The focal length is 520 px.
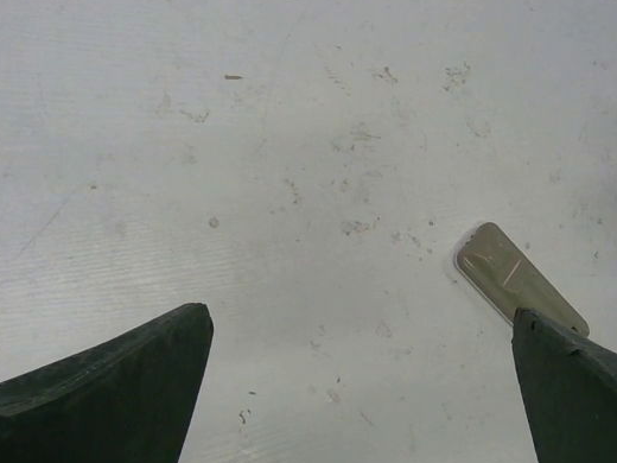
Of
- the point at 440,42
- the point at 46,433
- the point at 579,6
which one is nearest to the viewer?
the point at 46,433

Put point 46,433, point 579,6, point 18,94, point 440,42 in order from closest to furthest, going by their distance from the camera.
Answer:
point 46,433
point 18,94
point 440,42
point 579,6

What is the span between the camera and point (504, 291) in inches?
15.21

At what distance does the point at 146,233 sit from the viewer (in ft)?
1.15

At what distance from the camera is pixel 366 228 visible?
1.277ft

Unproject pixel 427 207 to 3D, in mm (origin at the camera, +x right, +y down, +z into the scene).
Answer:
(97, -20, 407)

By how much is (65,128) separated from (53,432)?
0.31m

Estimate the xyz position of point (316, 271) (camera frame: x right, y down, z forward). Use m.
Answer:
(0.007, 0.029, 0.372)

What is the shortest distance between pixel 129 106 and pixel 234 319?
0.16 metres

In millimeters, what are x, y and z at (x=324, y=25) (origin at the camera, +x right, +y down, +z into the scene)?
(14, -164, 420)

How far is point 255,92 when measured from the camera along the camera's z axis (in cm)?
39.2

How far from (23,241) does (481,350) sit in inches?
12.76

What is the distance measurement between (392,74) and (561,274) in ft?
0.74

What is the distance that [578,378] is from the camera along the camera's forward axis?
0.09 metres

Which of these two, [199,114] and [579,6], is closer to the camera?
[199,114]

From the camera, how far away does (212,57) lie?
1.278 ft

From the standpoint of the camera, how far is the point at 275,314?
358 millimetres

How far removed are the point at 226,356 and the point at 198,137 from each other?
0.15 metres

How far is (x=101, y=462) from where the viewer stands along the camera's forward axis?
0.10 meters

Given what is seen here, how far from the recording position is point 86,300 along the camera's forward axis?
33.2 cm

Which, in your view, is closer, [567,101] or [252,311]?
[252,311]

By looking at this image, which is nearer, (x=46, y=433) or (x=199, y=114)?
(x=46, y=433)

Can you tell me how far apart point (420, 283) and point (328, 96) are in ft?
0.53
